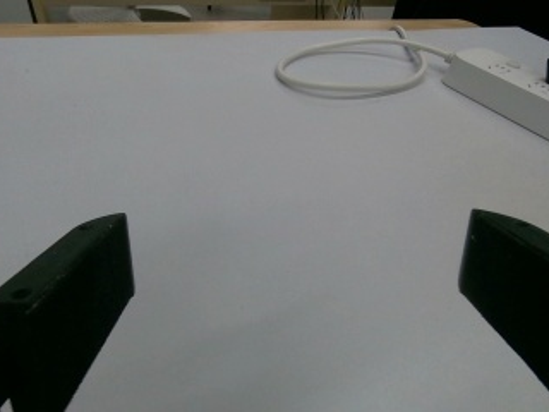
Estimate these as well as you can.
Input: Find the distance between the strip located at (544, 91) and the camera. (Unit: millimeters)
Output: 349 mm
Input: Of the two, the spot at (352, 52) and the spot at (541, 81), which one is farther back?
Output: the spot at (352, 52)
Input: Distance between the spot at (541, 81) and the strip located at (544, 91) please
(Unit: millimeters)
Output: 25 mm
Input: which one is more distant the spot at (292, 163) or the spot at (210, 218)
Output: the spot at (292, 163)
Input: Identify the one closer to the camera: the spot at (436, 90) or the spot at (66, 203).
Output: the spot at (66, 203)
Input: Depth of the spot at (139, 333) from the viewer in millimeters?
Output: 161 mm
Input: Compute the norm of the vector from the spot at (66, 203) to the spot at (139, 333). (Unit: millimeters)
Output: 96 mm
